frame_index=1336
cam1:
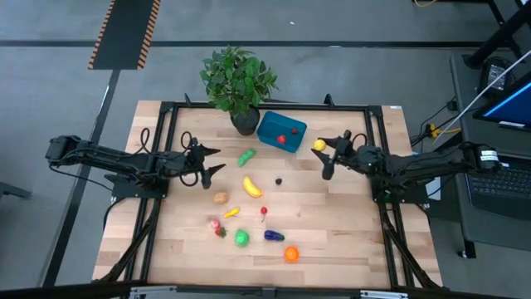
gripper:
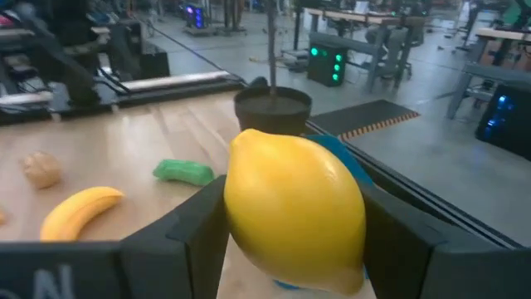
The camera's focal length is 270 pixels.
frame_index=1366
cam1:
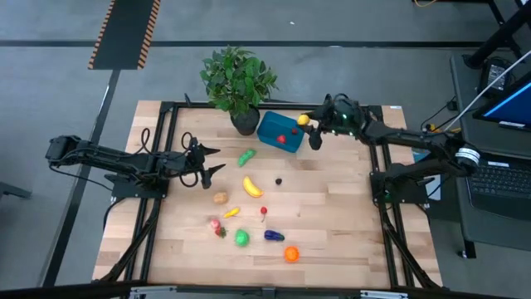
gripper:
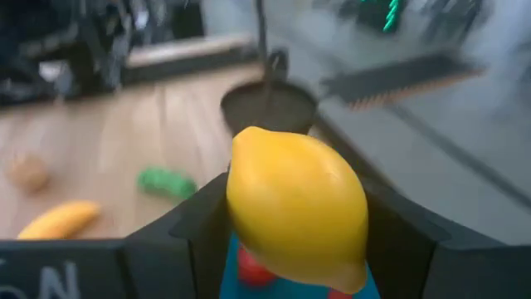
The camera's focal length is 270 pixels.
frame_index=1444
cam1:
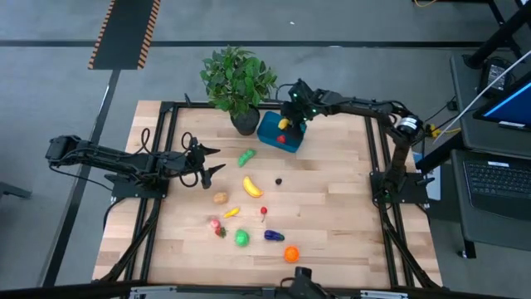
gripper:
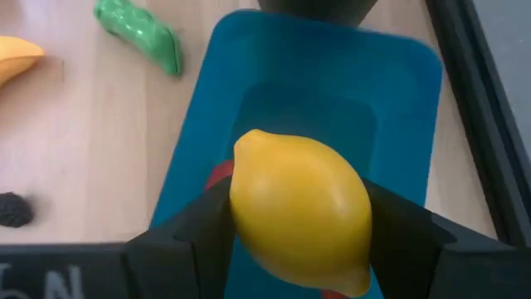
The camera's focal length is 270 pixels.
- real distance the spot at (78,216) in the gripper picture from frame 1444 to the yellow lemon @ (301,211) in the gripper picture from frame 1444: 0.20 meters
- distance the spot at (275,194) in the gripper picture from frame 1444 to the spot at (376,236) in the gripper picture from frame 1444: 0.03 meters
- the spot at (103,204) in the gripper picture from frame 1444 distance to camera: 0.21 meters
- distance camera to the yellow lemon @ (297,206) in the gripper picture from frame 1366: 0.08 meters
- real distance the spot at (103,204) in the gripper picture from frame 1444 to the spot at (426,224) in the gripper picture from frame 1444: 0.22 meters
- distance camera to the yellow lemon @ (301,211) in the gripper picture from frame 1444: 0.08 meters
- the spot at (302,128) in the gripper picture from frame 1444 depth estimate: 0.21 meters
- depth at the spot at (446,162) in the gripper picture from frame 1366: 1.61 meters
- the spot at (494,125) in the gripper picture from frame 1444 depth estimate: 0.19 meters
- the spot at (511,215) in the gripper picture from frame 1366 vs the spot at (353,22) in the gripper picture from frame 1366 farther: the spot at (353,22) in the gripper picture from frame 1366
